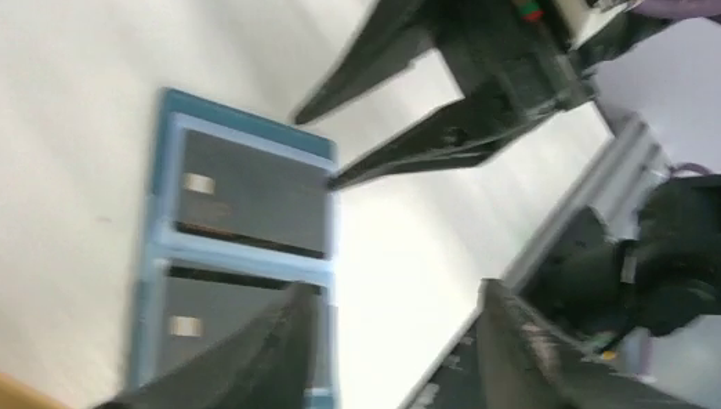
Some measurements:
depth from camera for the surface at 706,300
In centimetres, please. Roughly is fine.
34
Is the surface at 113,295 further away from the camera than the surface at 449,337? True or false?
False
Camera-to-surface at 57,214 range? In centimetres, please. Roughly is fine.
26
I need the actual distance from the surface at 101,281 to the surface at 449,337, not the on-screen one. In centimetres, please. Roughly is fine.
21
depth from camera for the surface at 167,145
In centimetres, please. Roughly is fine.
30
